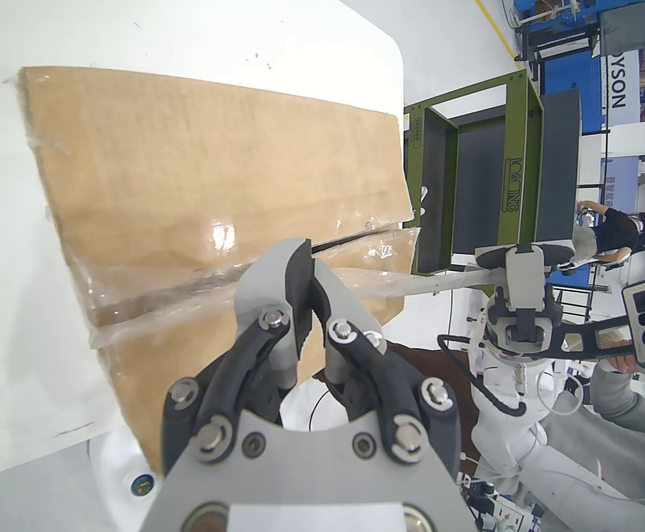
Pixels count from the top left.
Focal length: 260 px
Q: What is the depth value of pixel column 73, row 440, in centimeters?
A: ~24.5 cm
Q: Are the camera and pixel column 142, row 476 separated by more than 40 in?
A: no
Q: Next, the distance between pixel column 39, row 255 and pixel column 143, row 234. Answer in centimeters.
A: ~18.4 cm
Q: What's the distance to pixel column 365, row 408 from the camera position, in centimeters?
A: ~7.5 cm
